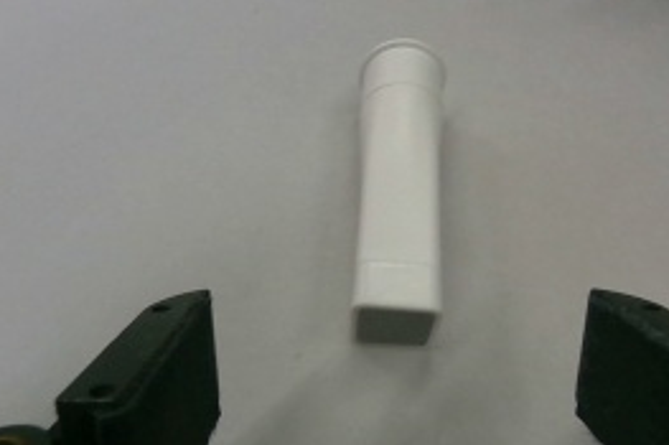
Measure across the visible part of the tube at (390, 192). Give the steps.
True size ≈ 1.9 cm
Opposite edges: (363, 192), (440, 193)
Size in the image = √((440 - 363)² + (193 - 192)²) = 77 px
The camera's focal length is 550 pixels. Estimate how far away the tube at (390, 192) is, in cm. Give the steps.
Distance from the camera = focal length × true size / size in the image = 550 × 1.9 / 77 = 13.6 cm
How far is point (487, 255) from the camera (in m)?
0.153
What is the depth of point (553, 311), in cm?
14.3
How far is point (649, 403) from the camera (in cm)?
8.0
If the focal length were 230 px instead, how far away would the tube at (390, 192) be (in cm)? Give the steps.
Distance from the camera = focal length × true size / size in the image = 230 × 1.9 / 77 = 5.7 cm
